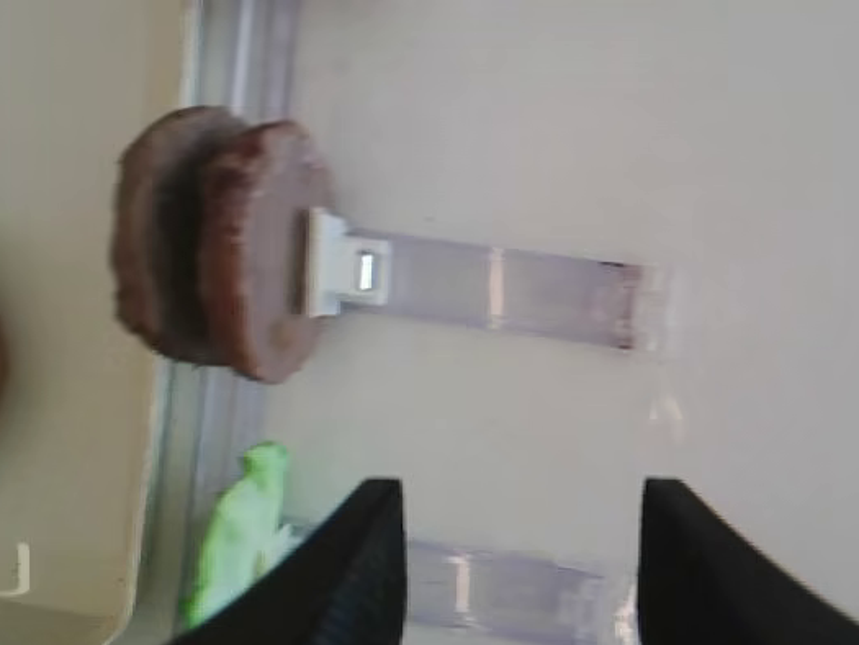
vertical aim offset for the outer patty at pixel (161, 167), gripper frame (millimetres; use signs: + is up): +35
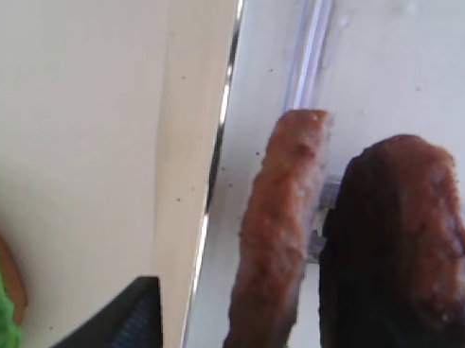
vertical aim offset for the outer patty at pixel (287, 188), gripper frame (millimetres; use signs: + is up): +35
